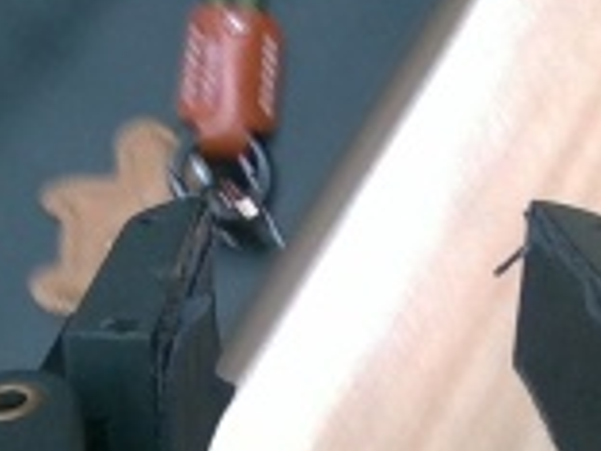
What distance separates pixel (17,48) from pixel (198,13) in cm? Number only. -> 5.2
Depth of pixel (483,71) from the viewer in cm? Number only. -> 23.3
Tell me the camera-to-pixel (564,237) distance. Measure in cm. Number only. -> 9.8
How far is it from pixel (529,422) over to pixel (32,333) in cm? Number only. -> 13.1
